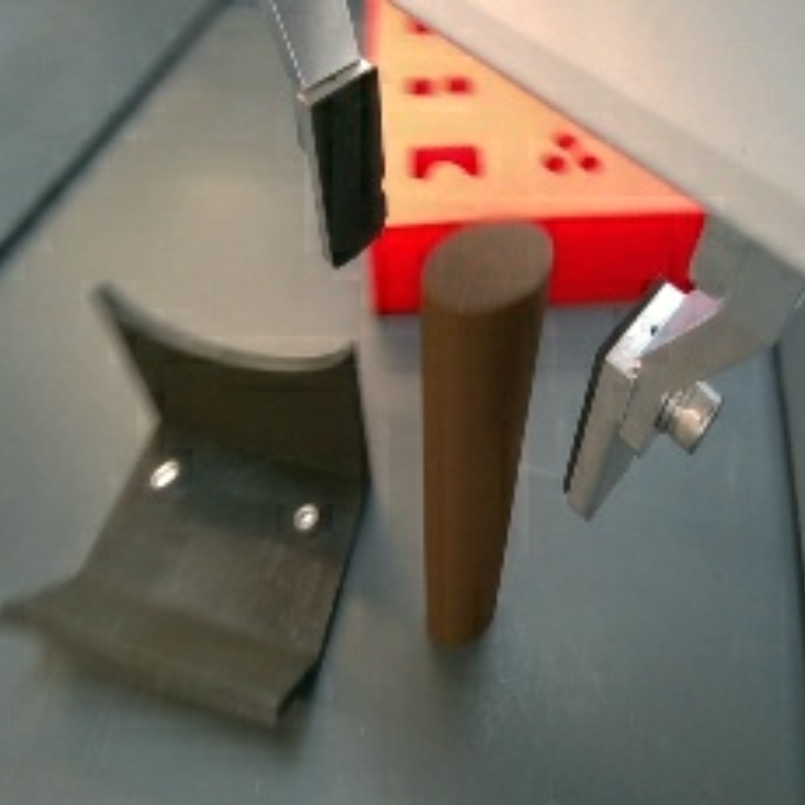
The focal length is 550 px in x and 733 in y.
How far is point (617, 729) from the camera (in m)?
0.227
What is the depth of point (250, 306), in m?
0.341
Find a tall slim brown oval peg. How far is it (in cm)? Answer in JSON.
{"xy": [488, 285], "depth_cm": 12.6}
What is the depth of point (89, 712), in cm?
23.0
